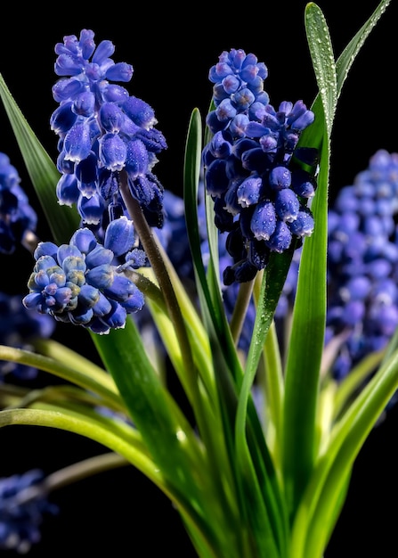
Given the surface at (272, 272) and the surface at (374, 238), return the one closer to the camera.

the surface at (272, 272)

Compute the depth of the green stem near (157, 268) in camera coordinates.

approximately 30.0 cm

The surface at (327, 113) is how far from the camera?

approximately 29.0 cm

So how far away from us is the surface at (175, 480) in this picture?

approximately 33.0 cm

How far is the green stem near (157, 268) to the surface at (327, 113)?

approximately 5.4 cm

